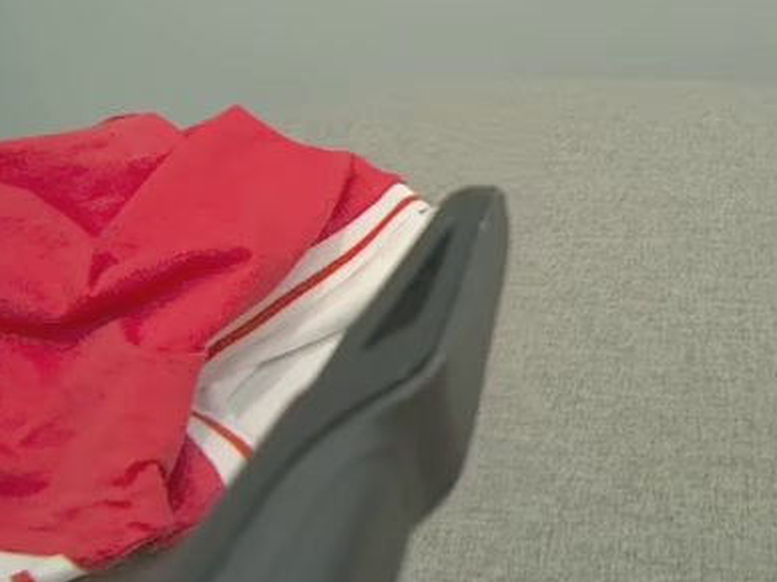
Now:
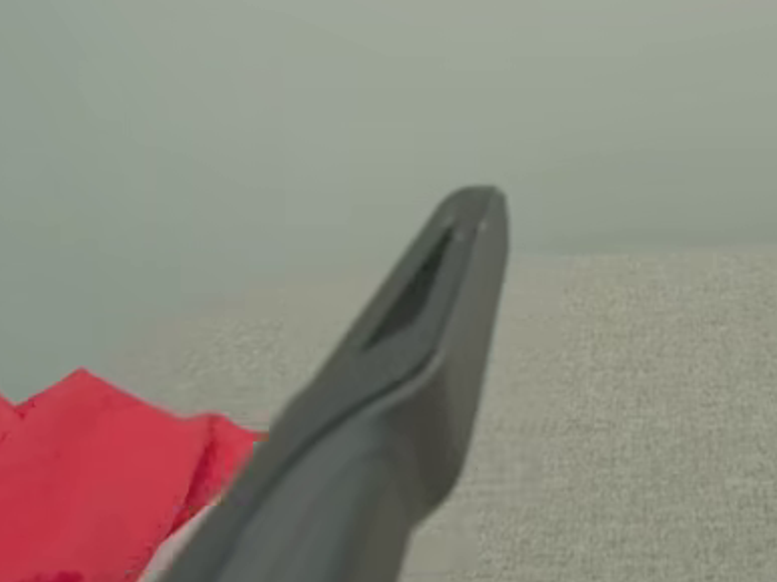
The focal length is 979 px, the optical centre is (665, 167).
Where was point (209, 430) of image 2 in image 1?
[350, 164]
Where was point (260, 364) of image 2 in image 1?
[381, 138]
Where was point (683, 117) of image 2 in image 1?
out of view
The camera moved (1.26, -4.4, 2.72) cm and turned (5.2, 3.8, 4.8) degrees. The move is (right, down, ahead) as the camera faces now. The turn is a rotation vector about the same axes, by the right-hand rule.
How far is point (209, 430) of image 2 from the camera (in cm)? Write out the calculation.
In image 1: (350, 164)
Lens distortion: small
Corrected for the turn = (350, 164) rotated by (-5.2, -3.8, -4.8) degrees = (280, 284)
Shift in y = 284 - 430 = -146 px
Pixels from centre = 284 - 167 = 117 px
Depth = (focal length × move down - pixels from centre × move ahead) / shift = (979 × (-4.4) - 117 × 2.72) / (-146) = (-4307.6 - 318.24) / (-146) = -4625.84 / (-146) = 31.7 cm
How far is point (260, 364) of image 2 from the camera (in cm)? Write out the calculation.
In image 1: (381, 138)
Lens distortion: small
Corrected for the turn = (381, 138) rotated by (-5.2, -3.8, -4.8) degrees = (311, 254)
Shift in y = 254 - 364 = -110 px
Pixels from centre = 254 - 167 = 87 px
Depth = (focal length × move down - pixels from centre × move ahead) / shift = (979 × (-4.4) - 87 × 2.72) / (-110) = (-4307.6 - 236.64) / (-110) = -4544.24 / (-110) = 41.3 cm
